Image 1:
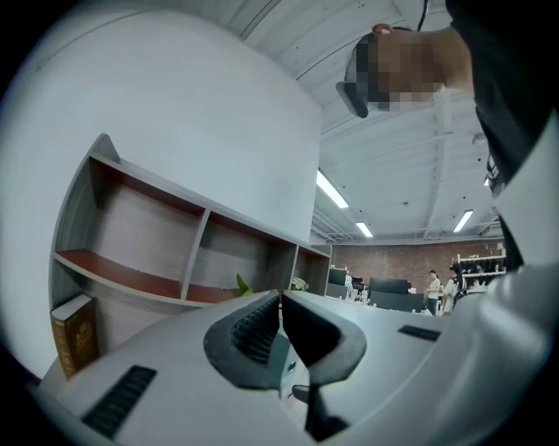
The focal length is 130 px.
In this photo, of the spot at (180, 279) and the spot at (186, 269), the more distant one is the spot at (180, 279).
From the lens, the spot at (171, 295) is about 0.218 m away.
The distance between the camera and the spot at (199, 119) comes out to 0.383 m.
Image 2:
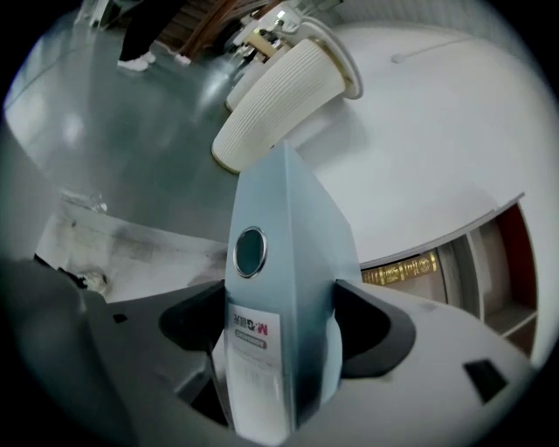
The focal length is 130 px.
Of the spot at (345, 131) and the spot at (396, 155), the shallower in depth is the spot at (396, 155).
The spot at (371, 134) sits 0.488 m from the camera.
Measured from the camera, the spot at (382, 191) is 0.425 m away.
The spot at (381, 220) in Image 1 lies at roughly 3.128 m from the camera.
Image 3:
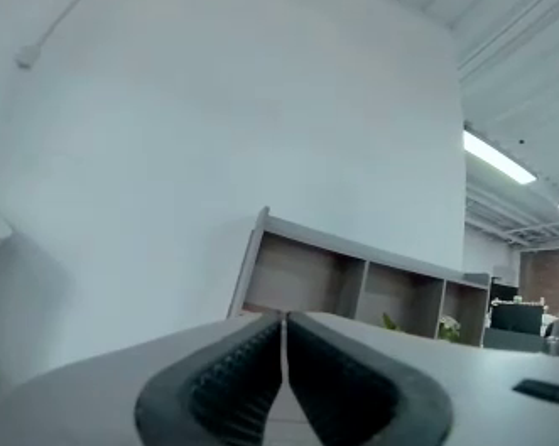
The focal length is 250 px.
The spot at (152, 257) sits 0.718 m from the camera.
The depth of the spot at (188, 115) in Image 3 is 0.789 m.
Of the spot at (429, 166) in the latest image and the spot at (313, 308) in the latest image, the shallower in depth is the spot at (313, 308) in the latest image.
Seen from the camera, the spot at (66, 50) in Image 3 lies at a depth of 0.701 m.
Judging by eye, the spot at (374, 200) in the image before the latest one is 0.438 m from the camera.
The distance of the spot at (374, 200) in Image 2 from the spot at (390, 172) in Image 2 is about 0.134 m.
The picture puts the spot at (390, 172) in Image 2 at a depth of 0.412 m.
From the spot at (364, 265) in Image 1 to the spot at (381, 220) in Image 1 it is 1.806 m.
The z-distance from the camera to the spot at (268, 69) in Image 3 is 0.877 m.
